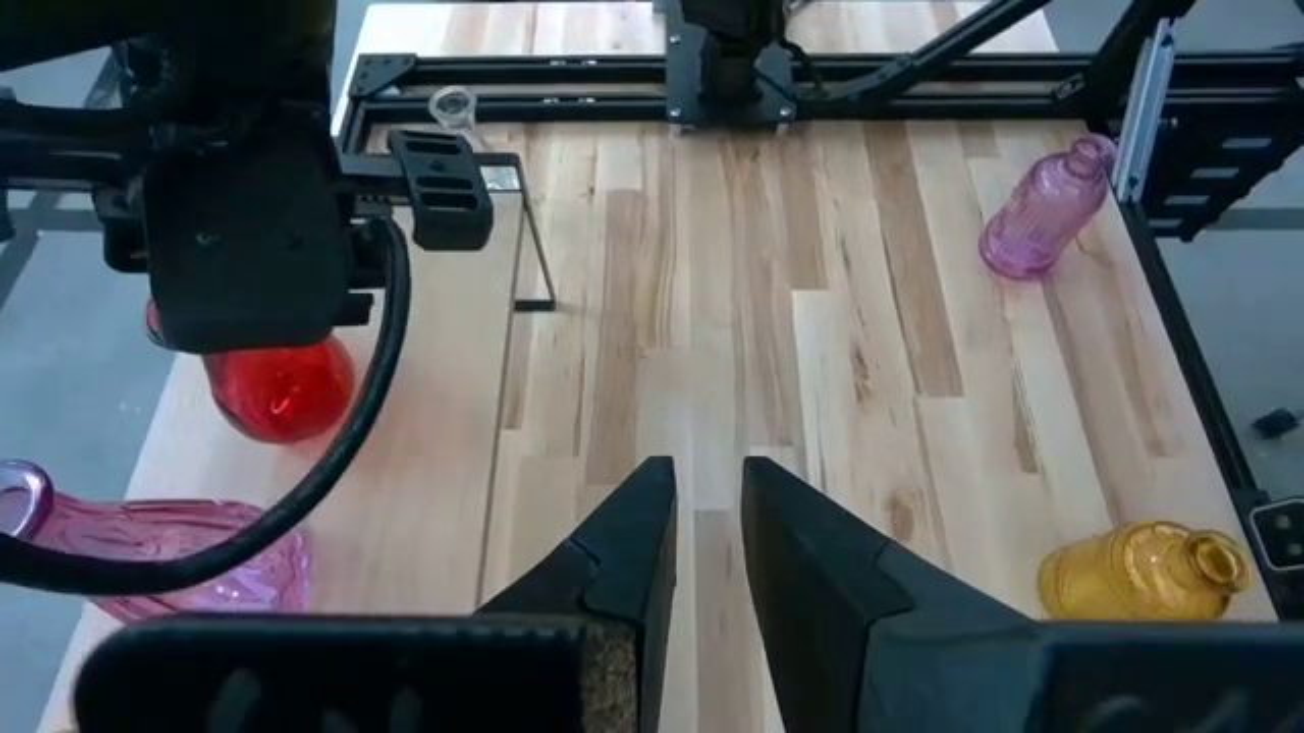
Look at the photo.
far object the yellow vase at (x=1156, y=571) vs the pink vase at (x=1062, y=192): the pink vase
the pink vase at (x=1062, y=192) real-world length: 13 centimetres
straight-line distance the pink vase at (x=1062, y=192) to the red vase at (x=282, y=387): 55 centimetres
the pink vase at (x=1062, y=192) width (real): 6 centimetres
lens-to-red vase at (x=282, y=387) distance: 33 centimetres
